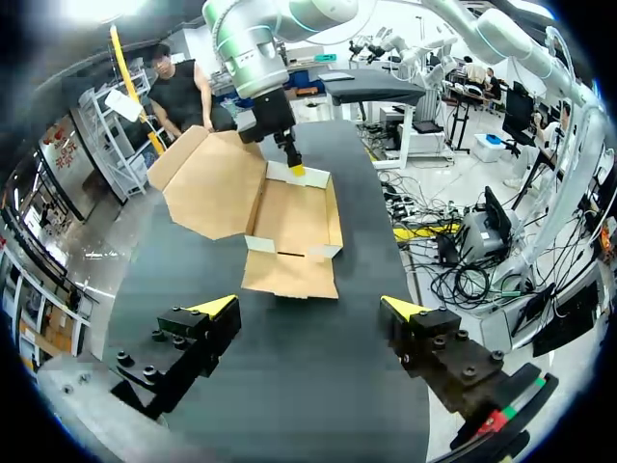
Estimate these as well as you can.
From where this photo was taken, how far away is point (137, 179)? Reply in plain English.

Depth: 209.7 centimetres.

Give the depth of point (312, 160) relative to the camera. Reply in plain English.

About 53.7 centimetres from the camera.

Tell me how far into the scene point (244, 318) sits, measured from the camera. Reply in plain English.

Estimated at 28.7 centimetres.

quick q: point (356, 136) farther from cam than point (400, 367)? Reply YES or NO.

YES

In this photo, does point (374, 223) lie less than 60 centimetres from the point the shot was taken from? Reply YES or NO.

YES

